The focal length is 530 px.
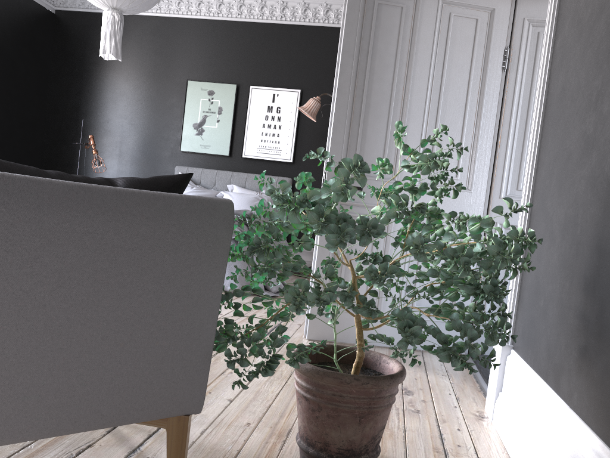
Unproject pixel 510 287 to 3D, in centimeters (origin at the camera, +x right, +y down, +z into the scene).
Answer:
(90, 21, 230)

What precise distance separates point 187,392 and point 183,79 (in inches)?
292

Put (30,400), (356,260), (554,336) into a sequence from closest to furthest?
(30,400), (356,260), (554,336)

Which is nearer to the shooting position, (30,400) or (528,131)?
(30,400)

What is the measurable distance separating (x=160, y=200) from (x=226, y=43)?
7.33 meters

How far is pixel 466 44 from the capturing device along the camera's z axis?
337 centimetres

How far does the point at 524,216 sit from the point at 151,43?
726cm

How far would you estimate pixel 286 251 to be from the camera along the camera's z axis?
1.25 meters

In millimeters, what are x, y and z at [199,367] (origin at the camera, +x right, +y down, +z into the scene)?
(-257, 312, 1292)

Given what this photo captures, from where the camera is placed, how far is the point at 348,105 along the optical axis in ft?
10.8

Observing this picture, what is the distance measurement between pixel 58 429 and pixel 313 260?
2343mm

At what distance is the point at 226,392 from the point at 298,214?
4.42 ft

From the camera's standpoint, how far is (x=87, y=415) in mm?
1135

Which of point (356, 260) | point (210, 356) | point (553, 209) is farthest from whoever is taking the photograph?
point (553, 209)

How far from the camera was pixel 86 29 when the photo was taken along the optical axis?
822cm

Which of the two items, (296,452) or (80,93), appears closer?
(296,452)

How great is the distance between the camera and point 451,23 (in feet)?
11.0

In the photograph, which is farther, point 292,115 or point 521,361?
point 292,115

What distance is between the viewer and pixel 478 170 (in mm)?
3404

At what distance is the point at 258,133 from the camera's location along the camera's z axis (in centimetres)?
777

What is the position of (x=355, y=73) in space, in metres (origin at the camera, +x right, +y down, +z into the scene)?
(0.32, -1.04, 3.31)

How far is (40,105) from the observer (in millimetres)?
8236

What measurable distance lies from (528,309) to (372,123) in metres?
1.67
